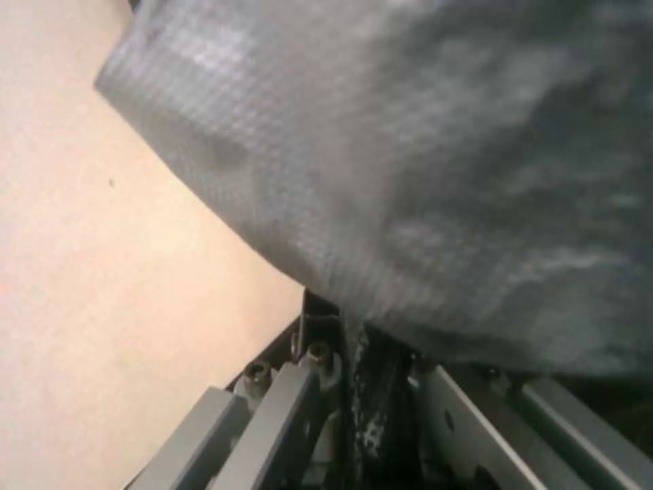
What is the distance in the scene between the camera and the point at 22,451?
1.270 ft

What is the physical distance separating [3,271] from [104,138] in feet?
0.439

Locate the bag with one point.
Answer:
[422,171]

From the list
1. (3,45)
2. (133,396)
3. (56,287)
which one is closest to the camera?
(3,45)

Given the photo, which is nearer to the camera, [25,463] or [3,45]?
[3,45]

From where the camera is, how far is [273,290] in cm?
48.6

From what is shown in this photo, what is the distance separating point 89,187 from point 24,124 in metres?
0.059

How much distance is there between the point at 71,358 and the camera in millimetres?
372

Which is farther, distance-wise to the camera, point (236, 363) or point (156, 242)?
point (236, 363)

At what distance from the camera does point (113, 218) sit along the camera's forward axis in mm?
338

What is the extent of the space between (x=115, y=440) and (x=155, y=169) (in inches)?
11.72

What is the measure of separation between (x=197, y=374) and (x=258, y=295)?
4.80 inches

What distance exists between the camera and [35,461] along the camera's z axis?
400 mm

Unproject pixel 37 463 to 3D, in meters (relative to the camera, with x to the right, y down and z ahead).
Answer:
(-0.355, 0.193, 0.402)

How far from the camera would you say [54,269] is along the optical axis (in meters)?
0.329

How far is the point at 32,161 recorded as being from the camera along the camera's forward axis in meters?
0.287

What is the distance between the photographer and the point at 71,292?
1.132ft

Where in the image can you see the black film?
[422, 272]

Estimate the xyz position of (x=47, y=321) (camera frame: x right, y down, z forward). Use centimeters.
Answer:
(-29.5, 5.4, 34.5)
